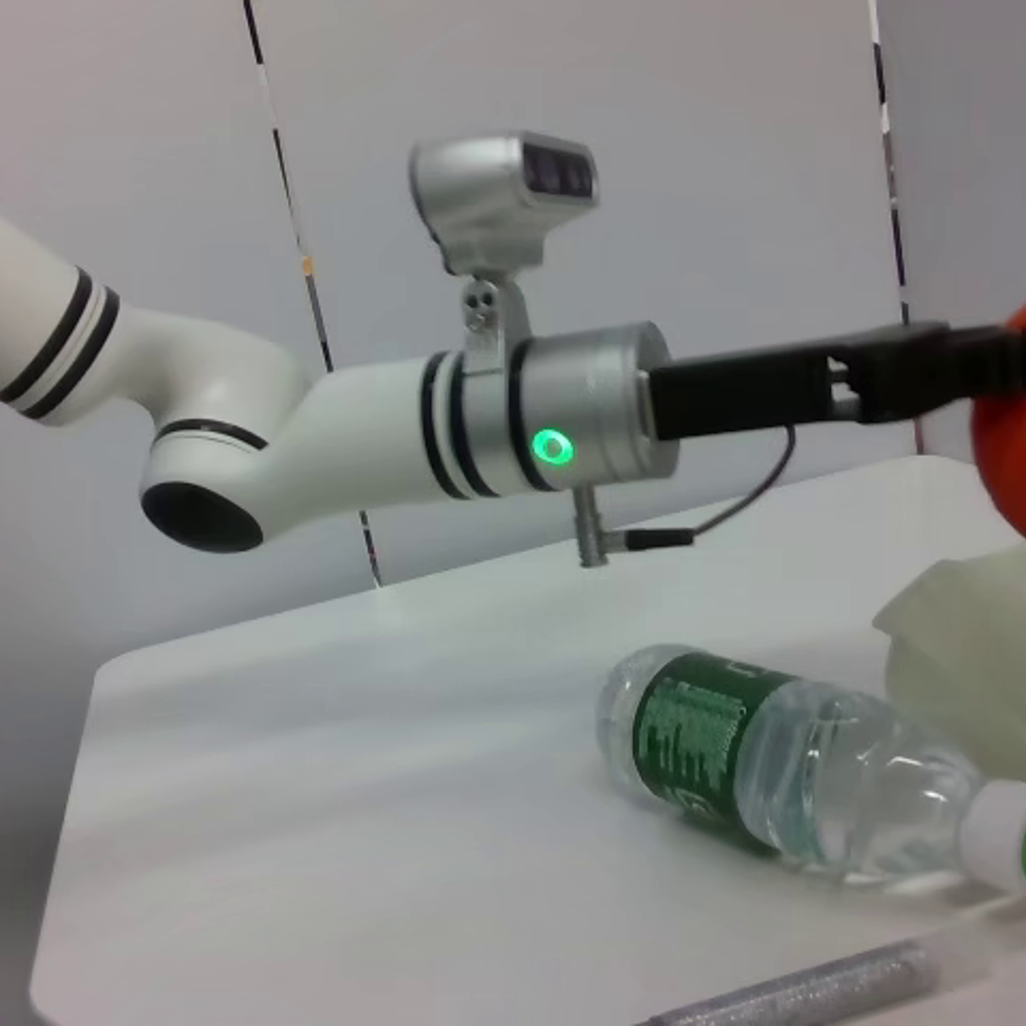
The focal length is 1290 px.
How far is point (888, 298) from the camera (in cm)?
92.3
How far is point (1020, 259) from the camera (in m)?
0.79
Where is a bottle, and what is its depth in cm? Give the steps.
Pixel: (813, 768)
Edge pixels: (808, 864), (857, 693)
Size in pixels = √((857 - 808)² + (864 - 693)²) = 178 px
Physical size ≈ 6.0 cm
Distance from the camera = focal length · physical size / size in pixels = 1290 · 6.0 / 178 = 43.5 cm
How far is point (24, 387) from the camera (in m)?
0.52
